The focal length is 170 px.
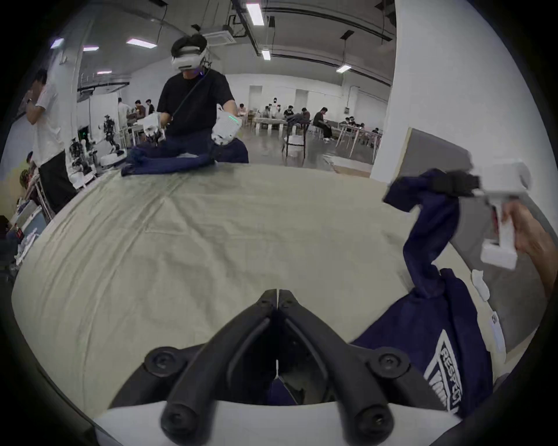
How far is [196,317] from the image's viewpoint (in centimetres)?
20.9

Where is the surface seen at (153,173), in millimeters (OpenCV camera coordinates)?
(-615, -246, 631)

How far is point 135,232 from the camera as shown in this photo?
1.065ft

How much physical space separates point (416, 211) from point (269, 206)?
2.258 feet

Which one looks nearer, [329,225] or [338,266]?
[338,266]

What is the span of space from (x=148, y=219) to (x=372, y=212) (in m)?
0.712

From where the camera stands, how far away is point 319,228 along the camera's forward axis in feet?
1.361

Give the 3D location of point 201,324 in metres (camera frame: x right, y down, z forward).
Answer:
(-0.117, 0.152, 0.202)

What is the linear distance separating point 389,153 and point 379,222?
93.1 cm

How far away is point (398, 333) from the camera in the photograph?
196 mm

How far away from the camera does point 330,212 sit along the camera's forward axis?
48.2 cm

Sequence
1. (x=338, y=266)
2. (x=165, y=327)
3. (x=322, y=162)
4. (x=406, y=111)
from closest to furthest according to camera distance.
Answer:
(x=165, y=327) < (x=338, y=266) < (x=406, y=111) < (x=322, y=162)

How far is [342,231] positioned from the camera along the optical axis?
0.417 metres

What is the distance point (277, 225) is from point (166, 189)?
1.453ft

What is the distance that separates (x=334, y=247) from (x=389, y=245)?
0.585 ft

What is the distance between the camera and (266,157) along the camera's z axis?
2.689m

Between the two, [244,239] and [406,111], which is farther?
[406,111]

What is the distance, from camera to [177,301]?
0.222 metres

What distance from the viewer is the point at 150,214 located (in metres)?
0.387

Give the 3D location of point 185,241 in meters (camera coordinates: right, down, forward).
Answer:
(-0.209, 0.040, 0.328)

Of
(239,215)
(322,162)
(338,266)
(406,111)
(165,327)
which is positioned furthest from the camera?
(322,162)

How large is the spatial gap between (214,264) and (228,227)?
0.112 m

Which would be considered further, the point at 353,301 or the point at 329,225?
the point at 329,225
